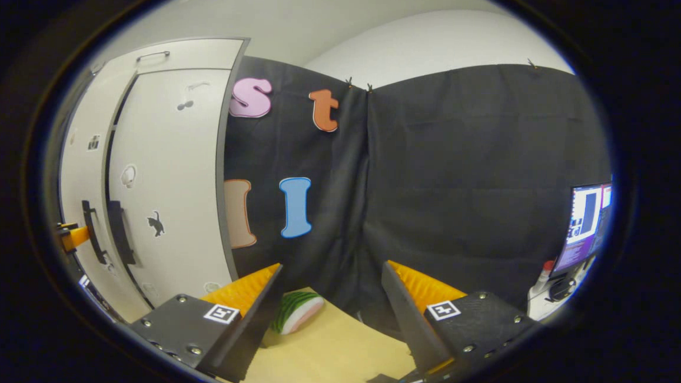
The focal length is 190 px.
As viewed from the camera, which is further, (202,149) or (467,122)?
(467,122)

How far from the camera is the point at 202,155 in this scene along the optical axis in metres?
0.293

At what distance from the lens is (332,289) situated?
1050 millimetres

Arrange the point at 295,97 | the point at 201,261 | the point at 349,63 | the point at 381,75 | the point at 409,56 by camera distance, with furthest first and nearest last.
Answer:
the point at 349,63 > the point at 381,75 > the point at 409,56 > the point at 295,97 > the point at 201,261

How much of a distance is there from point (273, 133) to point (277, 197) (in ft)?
1.070

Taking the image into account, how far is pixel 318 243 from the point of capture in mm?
966

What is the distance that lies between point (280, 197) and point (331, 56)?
1.924m

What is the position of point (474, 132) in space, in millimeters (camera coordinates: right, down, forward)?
(631, -305, 684)

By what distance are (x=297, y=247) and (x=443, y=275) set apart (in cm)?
76.4

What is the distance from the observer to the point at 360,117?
1.094 m

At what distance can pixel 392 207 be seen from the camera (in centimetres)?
99.9

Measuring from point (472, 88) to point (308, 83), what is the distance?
34.83 inches

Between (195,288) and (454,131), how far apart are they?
114.5cm

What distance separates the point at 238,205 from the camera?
2.267 feet

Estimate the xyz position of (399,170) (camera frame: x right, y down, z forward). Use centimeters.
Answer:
(31.9, -12.4, 97.3)

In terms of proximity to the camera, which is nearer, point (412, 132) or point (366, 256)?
point (412, 132)

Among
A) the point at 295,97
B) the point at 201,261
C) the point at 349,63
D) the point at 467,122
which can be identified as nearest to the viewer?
the point at 201,261

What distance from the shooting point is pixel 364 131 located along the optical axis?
1.111m

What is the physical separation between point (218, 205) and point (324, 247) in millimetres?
760

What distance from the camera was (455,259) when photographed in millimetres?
735

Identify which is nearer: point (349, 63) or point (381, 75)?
point (381, 75)

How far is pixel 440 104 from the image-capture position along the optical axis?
0.791 meters

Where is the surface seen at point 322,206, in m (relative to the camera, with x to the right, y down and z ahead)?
(-0.094, 0.087, 0.974)
